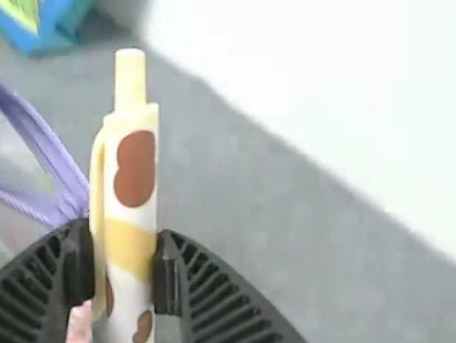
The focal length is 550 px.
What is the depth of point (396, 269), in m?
0.490
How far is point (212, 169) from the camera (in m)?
0.533
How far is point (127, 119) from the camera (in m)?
0.109
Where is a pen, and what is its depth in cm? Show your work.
Position in the image: (127, 195)
Opposite edges: (94, 238), (155, 238)
Size in the image = 155 - 94 = 61 px
Real size ≈ 1.3 cm
Distance from the camera = focal length · real size / size in the image = 550 · 1.3 / 61 = 11.7 cm
